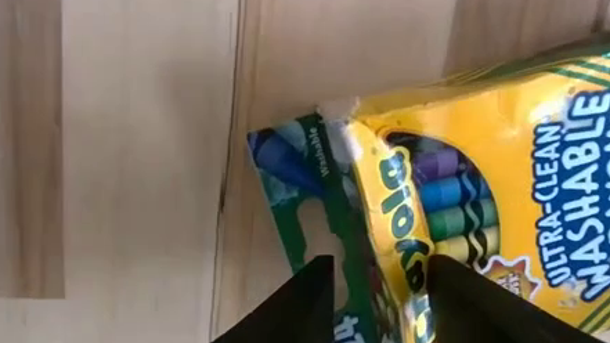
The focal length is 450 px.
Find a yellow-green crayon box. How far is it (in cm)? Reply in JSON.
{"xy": [547, 166], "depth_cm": 10.4}
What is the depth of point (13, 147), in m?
0.099
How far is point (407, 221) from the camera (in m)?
0.099
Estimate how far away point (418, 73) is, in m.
0.113
